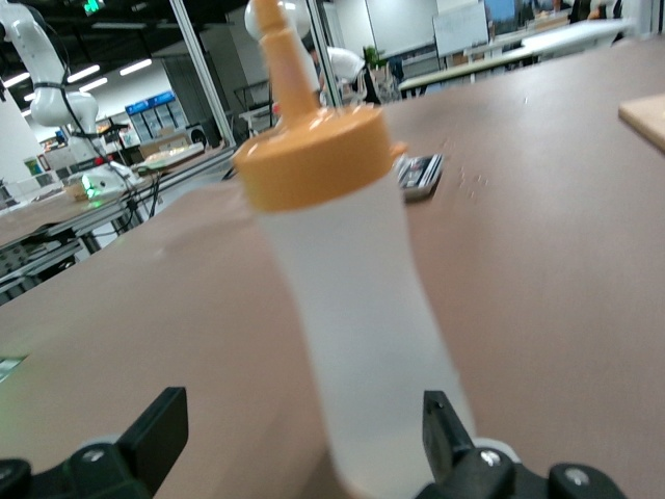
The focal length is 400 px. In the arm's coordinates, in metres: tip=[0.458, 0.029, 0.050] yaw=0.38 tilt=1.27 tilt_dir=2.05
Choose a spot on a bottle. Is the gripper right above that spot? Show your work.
Bottle: pixel (319, 182)
Where the gripper would land: (333, 452)
Offset right in the image ≈ 0.033 m (as if seen from straight overhead; perspective puts the point's pixel left of the landing spot)
Offset up in the image ≈ -0.011 m (as if seen from straight overhead; perspective puts the point's pixel above the landing spot)
Image right, in the arm's axes = (cos(yaw), sin(yaw)) = (cos(0.38), sin(0.38)) = (0.929, 0.371)
Image up, in the arm's axes = (-sin(yaw), cos(yaw)) = (-0.371, 0.929)
Move = offset right × image right + offset up × image up = 0.033 × (0.929, 0.371) + (-0.011) × (-0.371, 0.929) = (0.035, 0.002) m
Target = tip + move = (0.458, 0.029) + (0.035, 0.002) = (0.493, 0.031) m
Distance to move = √(0.035² + 0.002²) = 0.035 m
Lined up (within 0.02 m)? 0.035 ≥ 0.02, so no
